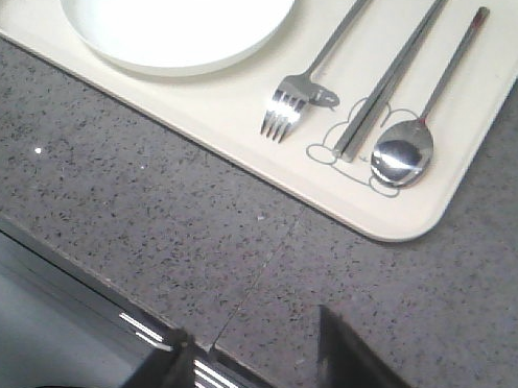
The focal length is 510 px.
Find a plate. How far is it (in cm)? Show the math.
Location: (165, 30)
Opposite edges: (75, 30), (275, 30)
Apparent span = 275 - 75 = 200 px
True span ≈ 14.7 cm
Distance from the camera = focal length · true span / apparent span = 510 · 14.7 / 200 = 37.5 cm
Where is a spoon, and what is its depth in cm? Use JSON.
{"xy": [402, 153], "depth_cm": 33.6}
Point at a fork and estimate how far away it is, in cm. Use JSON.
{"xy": [298, 91], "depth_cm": 35.3}
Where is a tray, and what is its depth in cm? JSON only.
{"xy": [214, 108], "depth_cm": 36.4}
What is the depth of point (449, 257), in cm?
31.5
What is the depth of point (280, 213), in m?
0.330
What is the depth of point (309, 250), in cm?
31.9
